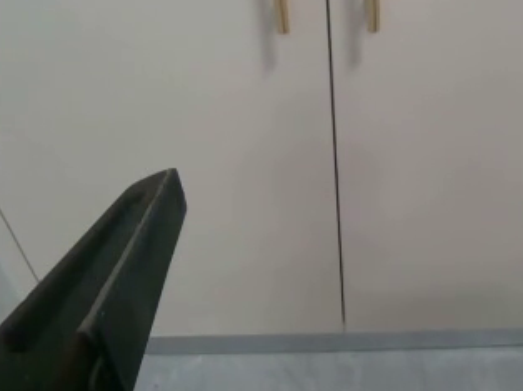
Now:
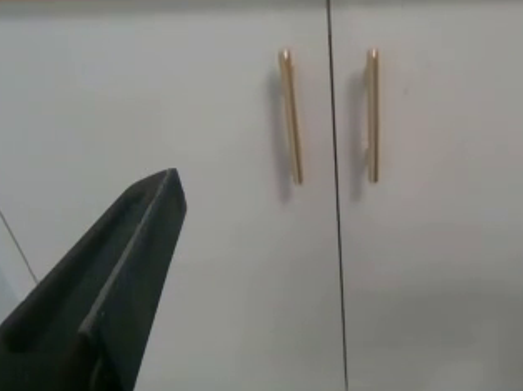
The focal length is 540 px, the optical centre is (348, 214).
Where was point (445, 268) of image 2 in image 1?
[457, 161]
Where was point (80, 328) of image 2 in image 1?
on the gripper
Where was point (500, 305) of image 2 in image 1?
[520, 211]
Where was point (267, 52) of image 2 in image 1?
out of view
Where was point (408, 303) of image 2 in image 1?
[414, 208]
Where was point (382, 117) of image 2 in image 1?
out of view
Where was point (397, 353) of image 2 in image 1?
[401, 275]
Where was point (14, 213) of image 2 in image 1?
out of view
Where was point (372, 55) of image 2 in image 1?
out of view
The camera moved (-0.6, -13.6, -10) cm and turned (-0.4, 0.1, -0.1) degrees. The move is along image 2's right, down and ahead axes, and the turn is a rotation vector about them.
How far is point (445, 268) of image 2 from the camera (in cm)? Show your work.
In image 1: (457, 161)
Lens distortion: small
Corrected for the turn = (457, 161) rotated by (0.4, -0.1, 0.1) degrees = (456, 157)
Shift in y = 157 − 268 = -111 px
Pixels from centre = 157 − 214 = -57 px
Depth = (focal length × move down − pixels from centre × move ahead) / shift = (540 × (-13.6) − (-57) × (-10)) / (-111) = (-7344 − 570) / (-111) = -7914 / (-111) = 71.3 cm
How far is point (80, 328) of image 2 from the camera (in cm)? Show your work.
In image 1: it moves with the camera, so can't triangulate
Estimated depth ≈ 8.1 cm
